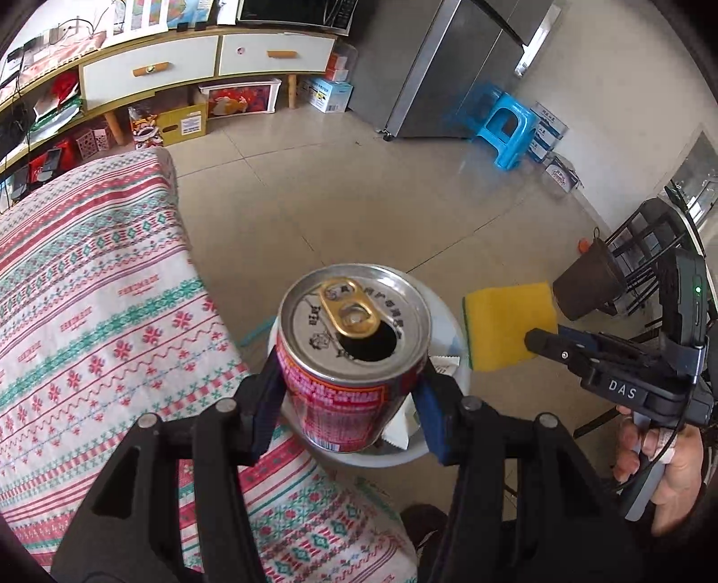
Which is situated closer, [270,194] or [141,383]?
[141,383]

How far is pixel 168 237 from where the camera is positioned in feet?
0.71

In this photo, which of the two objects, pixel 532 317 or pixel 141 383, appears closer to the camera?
pixel 141 383

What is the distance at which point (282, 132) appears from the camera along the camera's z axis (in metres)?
0.93

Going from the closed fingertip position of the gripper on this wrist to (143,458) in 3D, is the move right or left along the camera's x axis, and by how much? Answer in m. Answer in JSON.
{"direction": "left", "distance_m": 0.053}

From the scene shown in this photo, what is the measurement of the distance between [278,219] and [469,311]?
0.59 m

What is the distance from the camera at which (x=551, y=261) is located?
3.443ft

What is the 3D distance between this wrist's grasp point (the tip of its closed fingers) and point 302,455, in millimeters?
96

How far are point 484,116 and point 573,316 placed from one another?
1.29 metres

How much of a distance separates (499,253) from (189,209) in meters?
1.02

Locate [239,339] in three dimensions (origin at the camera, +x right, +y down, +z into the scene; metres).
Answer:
(-0.207, 0.110, 0.499)

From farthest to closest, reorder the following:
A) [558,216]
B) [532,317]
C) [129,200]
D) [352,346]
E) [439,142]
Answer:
1. [558,216]
2. [439,142]
3. [129,200]
4. [532,317]
5. [352,346]

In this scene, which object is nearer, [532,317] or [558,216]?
[532,317]

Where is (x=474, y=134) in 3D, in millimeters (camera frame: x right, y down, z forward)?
(829, -963, 1473)

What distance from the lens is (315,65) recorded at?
2.895ft

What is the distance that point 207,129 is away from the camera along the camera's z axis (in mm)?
825

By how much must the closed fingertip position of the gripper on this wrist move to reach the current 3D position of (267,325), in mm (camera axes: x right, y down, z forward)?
(-158, 51, 400)

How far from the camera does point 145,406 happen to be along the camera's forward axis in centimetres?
13.8

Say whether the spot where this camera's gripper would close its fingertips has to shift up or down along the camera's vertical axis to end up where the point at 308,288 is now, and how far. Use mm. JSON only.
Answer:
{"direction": "up", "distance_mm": 33}

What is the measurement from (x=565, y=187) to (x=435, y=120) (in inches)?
74.13

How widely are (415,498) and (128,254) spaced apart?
0.60 meters

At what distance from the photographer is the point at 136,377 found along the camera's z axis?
14.5 centimetres

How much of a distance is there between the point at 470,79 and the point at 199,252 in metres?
1.37

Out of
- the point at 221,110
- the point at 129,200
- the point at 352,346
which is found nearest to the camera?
the point at 352,346

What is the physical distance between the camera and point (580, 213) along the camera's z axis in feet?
5.95

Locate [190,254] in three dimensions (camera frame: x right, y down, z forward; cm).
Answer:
(-14.2, -2.5, 22.2)

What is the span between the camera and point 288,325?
0.09 meters
